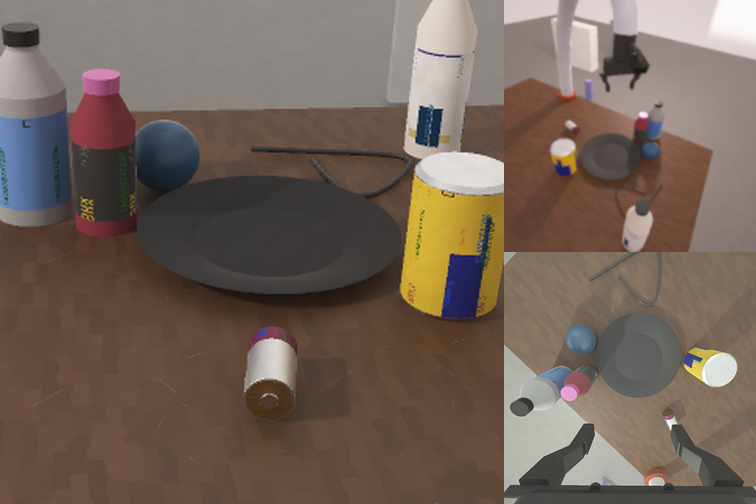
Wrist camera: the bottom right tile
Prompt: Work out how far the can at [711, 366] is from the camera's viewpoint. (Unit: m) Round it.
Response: 0.28m.

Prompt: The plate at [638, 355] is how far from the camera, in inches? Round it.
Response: 15in or so.

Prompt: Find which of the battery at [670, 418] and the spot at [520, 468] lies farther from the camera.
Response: The more distant is the spot at [520, 468].

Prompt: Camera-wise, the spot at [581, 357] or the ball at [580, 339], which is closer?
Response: The closer one is the ball at [580, 339].

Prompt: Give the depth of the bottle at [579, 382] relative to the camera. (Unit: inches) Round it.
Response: Close to 11in.

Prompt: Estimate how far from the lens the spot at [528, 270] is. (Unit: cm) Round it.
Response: It's 32cm away.

